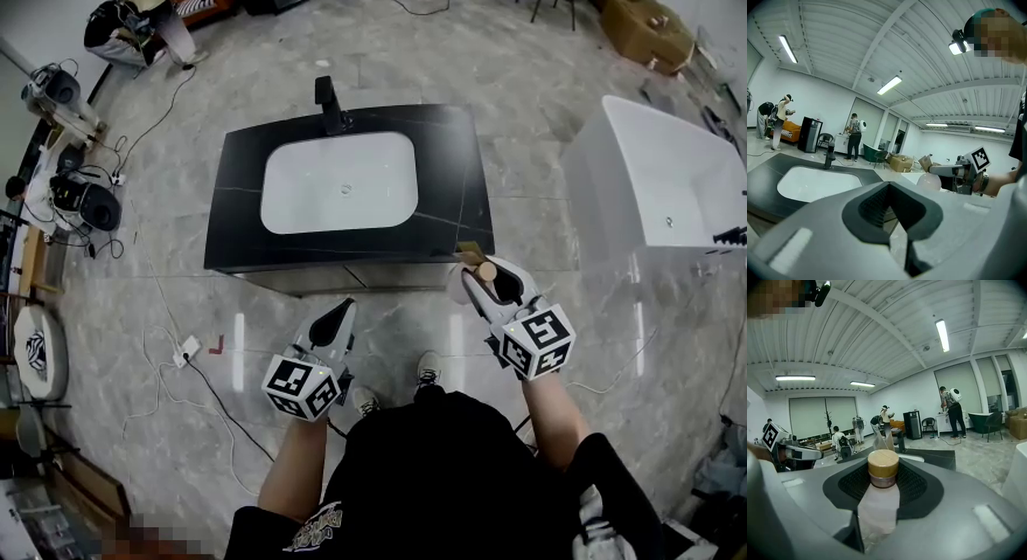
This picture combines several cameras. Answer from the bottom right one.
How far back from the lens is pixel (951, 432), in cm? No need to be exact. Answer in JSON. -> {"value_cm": 253}
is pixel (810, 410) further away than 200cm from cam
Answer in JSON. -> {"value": true}
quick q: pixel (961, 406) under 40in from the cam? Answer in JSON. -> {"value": false}
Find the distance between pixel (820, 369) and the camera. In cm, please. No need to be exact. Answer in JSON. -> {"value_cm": 172}
